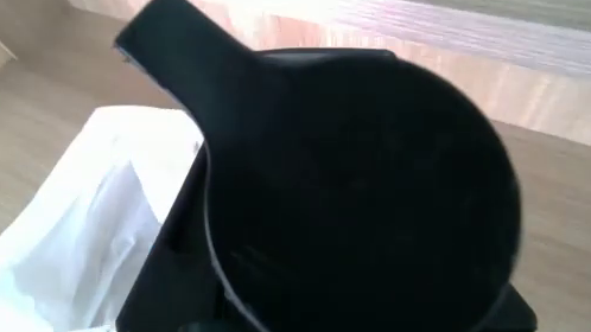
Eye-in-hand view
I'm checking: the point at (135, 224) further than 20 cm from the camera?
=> yes
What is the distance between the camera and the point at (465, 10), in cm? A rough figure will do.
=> 18 cm.
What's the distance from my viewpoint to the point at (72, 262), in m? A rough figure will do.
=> About 0.41 m from the camera.
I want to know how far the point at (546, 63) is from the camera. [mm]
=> Depth: 177 mm.
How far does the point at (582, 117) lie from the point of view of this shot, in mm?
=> Around 396 mm.
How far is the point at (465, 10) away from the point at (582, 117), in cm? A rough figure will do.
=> Just about 29 cm.
